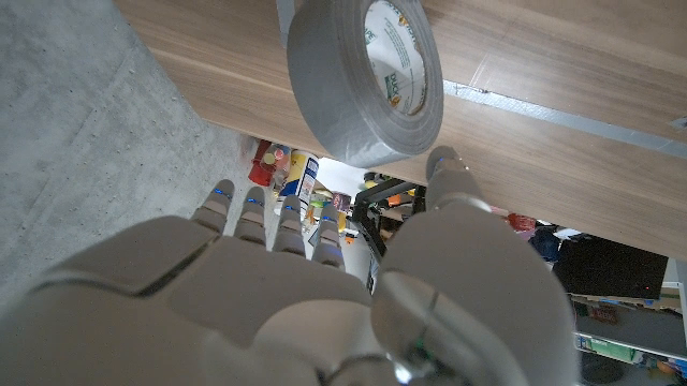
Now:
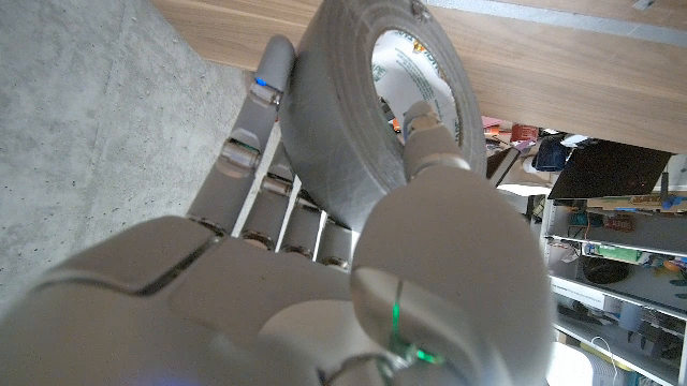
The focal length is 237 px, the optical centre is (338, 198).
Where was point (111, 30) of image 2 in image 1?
[99, 78]
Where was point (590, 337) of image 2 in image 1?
out of view
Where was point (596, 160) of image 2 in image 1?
[591, 256]
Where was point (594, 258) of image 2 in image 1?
[586, 354]
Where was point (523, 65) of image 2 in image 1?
[542, 164]
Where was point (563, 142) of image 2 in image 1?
[555, 233]
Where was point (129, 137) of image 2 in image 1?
[88, 196]
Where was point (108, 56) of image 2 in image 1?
[88, 104]
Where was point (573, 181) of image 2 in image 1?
[569, 275]
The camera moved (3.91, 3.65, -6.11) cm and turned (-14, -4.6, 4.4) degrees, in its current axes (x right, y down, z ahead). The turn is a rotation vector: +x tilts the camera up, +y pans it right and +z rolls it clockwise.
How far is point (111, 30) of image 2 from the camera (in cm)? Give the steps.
In image 1: (99, 78)
Lens distortion: small, but non-square pixels can throw off triangulation
Estimated depth ≈ 35.0 cm
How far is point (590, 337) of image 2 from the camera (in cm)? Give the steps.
In image 1: out of view, so can't triangulate
Estimated depth ≈ 167.3 cm
